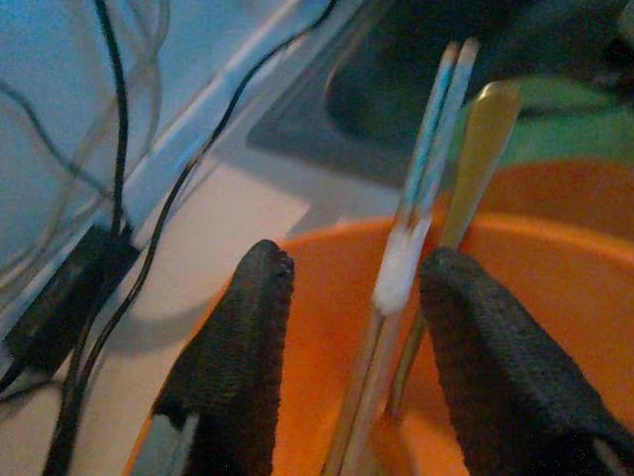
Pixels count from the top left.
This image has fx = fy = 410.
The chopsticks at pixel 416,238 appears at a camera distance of 13.5 cm.
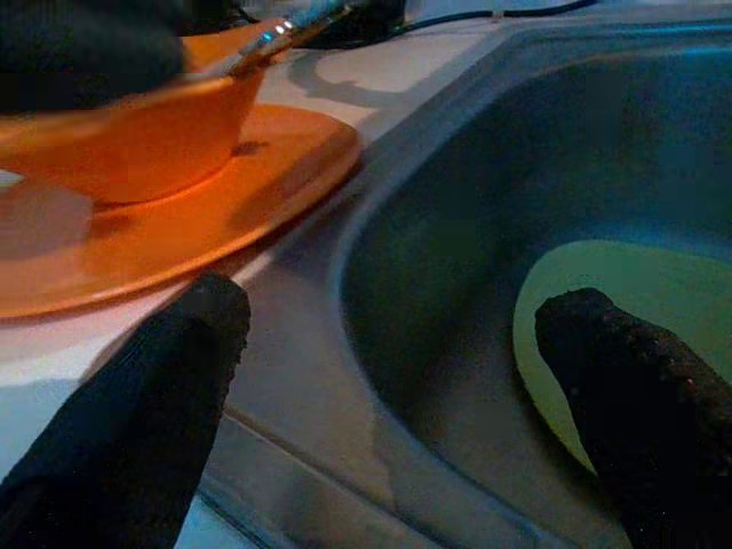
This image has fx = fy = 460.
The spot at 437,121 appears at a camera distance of 28.0 cm.
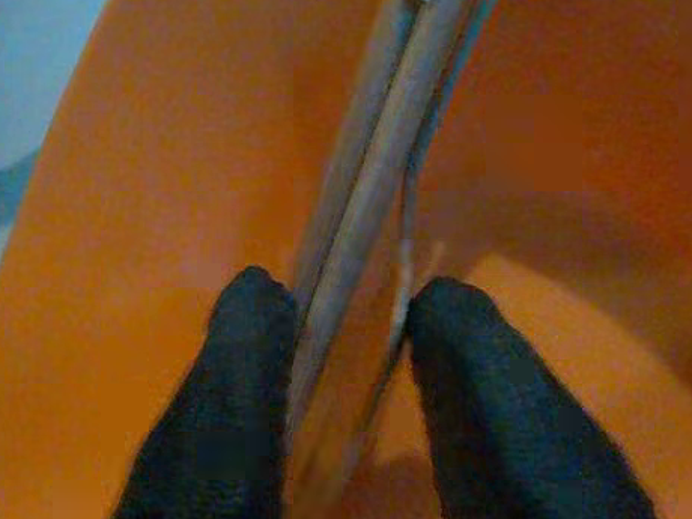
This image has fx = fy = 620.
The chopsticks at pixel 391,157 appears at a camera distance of 9.1 cm.
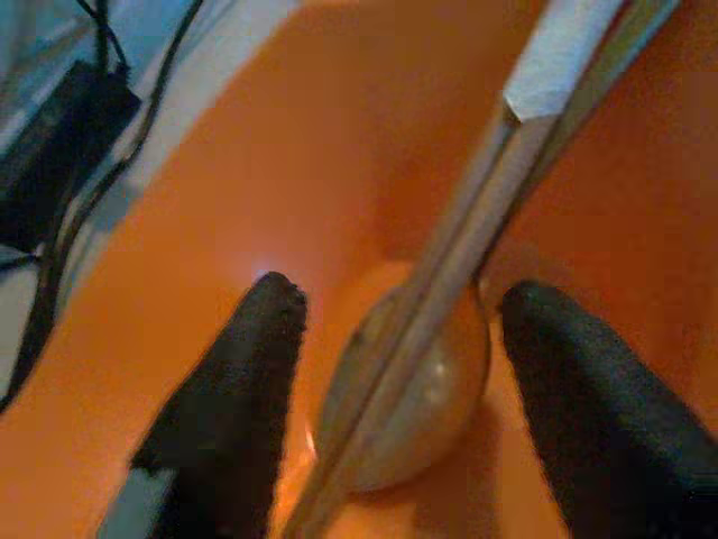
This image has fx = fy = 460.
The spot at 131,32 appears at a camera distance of 32.2 cm.
